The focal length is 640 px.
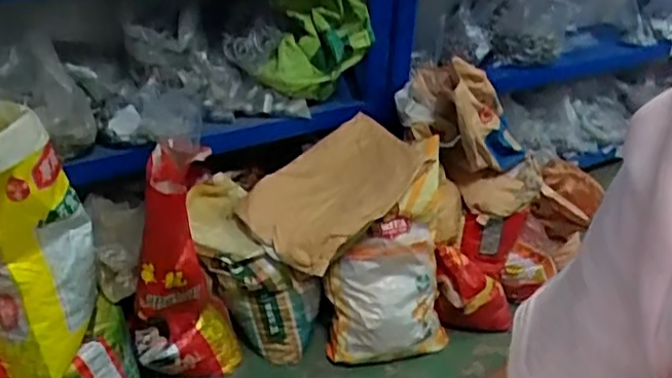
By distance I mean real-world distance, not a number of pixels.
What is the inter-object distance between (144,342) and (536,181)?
1262 millimetres

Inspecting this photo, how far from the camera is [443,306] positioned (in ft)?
6.380

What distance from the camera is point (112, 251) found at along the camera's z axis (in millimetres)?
1726

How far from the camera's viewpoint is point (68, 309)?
4.853 ft

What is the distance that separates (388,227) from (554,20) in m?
1.308

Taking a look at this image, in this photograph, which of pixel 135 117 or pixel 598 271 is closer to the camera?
pixel 598 271

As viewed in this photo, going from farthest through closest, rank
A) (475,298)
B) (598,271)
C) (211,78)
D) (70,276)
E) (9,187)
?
(211,78) > (475,298) > (70,276) > (9,187) > (598,271)

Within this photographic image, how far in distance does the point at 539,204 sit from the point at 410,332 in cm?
68.2

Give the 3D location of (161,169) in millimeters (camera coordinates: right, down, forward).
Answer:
(-507, -55, 1869)

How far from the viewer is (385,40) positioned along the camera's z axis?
6.323 feet

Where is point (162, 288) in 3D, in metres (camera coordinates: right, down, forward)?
(-0.415, 0.238, 1.539)

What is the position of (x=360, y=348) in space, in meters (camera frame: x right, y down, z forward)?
(0.070, 0.464, 1.862)

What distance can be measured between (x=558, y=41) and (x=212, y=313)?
1.712m

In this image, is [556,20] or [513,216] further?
[556,20]

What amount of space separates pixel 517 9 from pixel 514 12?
27 millimetres

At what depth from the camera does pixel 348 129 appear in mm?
1992

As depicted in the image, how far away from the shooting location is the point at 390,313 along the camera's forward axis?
1.826 meters

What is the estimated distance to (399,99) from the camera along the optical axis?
199.6cm

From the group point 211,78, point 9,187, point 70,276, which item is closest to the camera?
point 9,187

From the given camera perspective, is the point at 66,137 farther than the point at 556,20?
No

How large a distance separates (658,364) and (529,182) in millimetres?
1834

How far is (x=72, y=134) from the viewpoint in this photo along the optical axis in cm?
173.8

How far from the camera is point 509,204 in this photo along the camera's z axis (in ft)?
6.492
